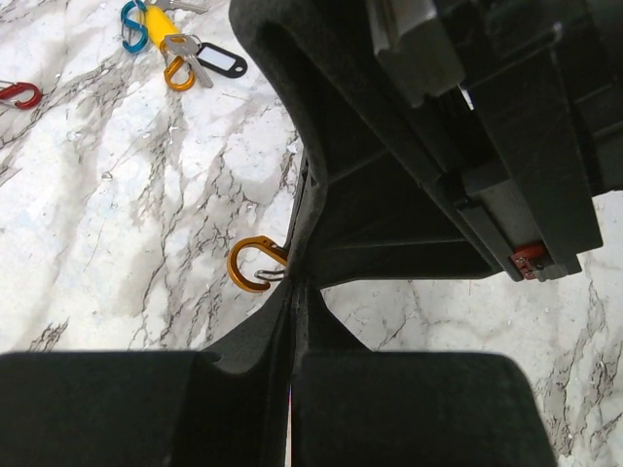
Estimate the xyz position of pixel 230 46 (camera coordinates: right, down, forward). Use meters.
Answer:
(-0.070, -0.160, 0.315)

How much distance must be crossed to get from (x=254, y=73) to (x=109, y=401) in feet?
1.028

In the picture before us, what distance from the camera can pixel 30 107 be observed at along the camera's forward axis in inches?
11.25

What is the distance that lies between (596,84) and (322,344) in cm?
6.6

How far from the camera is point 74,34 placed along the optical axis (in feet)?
1.024

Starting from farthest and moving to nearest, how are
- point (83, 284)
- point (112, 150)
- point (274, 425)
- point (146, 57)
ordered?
point (146, 57), point (112, 150), point (83, 284), point (274, 425)

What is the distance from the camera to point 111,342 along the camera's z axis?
23.0 cm

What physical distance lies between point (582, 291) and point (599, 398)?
6.7cm

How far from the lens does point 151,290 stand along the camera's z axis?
0.243 metres

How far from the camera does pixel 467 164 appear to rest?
0.076 meters

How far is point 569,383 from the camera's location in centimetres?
23.4

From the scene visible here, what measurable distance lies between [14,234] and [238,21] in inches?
10.88

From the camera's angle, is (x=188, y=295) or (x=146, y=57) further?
(x=146, y=57)

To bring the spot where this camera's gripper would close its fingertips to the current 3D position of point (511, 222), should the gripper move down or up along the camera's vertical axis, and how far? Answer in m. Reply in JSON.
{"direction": "up", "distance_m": 0.022}

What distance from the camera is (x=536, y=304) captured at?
25.1 centimetres

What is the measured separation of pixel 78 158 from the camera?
0.895ft

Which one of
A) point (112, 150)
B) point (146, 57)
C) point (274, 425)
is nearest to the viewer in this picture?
point (274, 425)

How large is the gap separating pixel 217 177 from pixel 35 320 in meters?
0.145

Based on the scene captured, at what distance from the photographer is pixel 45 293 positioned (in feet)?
0.783

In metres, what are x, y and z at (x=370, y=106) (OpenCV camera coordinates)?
(0.009, -0.021, 0.062)

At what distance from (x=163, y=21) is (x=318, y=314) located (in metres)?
0.316

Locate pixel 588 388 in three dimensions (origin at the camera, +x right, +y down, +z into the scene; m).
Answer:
(0.169, 0.093, 0.233)

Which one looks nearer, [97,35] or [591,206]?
[591,206]

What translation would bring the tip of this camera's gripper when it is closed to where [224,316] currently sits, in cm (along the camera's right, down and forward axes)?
(-5.0, 3.0, 9.0)

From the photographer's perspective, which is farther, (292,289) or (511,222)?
(292,289)

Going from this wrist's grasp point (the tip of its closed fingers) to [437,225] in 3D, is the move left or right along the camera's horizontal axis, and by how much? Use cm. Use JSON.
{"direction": "right", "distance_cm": 4.1}

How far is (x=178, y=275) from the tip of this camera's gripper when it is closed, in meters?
0.127
